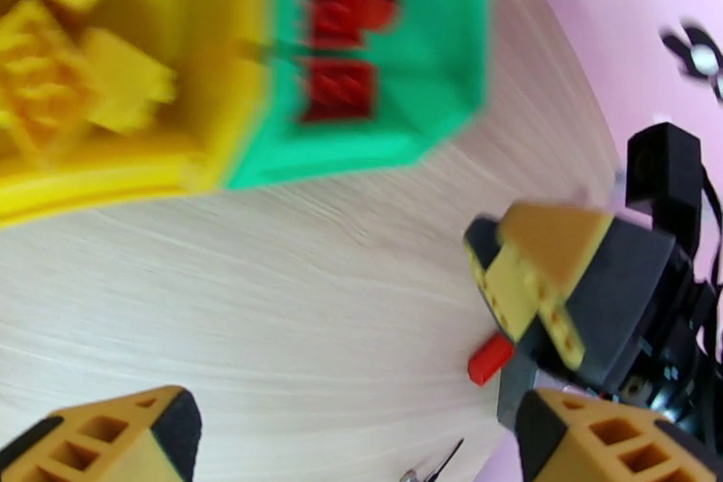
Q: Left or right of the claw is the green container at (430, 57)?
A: right
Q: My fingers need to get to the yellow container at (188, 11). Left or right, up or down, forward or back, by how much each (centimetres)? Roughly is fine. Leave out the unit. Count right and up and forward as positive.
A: [-7, 9, 12]
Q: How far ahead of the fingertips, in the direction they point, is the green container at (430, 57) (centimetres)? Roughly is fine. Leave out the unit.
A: 16
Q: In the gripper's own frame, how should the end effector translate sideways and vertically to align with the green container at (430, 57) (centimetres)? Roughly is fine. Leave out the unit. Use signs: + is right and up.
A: [4, 6]
